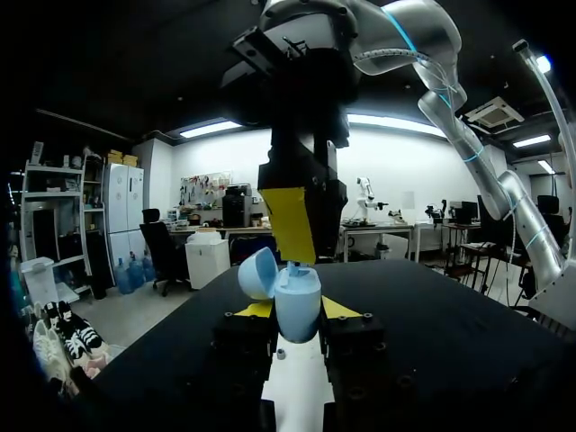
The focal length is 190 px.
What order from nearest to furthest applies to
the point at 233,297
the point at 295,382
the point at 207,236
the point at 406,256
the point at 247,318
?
the point at 247,318, the point at 295,382, the point at 233,297, the point at 207,236, the point at 406,256

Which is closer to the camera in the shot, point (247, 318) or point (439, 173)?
point (247, 318)

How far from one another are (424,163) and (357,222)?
2.131 m

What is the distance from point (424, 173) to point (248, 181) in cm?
327.9

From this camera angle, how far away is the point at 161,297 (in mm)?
1767

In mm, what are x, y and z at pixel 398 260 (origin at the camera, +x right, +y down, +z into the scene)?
(373, 130, 655)

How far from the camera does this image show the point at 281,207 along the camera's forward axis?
0.085m

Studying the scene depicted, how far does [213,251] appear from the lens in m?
1.986

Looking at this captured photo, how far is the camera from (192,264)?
201.8 cm

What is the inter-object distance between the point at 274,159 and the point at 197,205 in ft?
11.761

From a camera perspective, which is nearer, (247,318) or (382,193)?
(247,318)

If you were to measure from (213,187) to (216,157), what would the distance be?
1.969 ft

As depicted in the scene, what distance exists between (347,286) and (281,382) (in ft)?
1.104

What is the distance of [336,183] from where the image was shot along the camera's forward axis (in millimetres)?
115

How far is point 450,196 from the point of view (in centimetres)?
298.7

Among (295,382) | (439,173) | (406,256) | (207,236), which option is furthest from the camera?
(439,173)

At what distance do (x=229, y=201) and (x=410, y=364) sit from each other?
2719 mm

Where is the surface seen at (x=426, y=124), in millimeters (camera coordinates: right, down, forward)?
(2222, -1815, 2476)

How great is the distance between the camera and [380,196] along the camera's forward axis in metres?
3.044

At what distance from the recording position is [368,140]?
9.955 feet

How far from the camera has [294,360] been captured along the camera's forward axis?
0.199m

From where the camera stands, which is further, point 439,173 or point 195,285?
point 439,173

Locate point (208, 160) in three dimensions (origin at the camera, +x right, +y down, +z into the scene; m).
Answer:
(-1.748, -1.243, 3.124)
